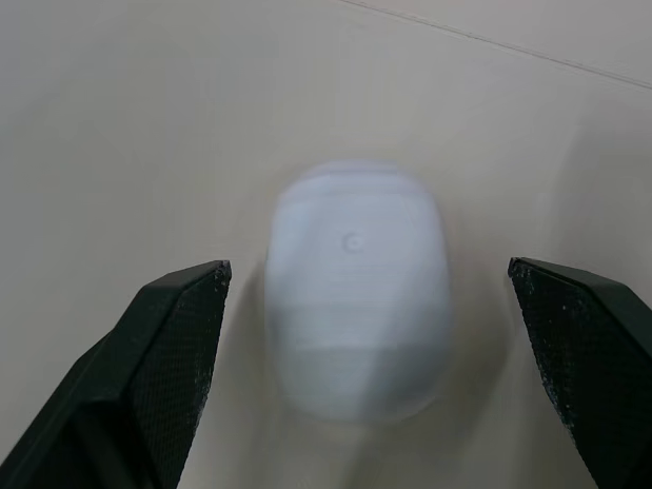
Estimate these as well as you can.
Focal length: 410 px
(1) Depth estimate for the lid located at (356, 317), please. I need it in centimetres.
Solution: 8.3 centimetres.
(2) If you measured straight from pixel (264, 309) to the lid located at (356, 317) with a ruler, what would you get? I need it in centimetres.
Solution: 2.9 centimetres.
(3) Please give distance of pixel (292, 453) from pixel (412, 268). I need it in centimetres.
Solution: 4.7 centimetres.
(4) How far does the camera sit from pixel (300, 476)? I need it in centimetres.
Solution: 8.5 centimetres.
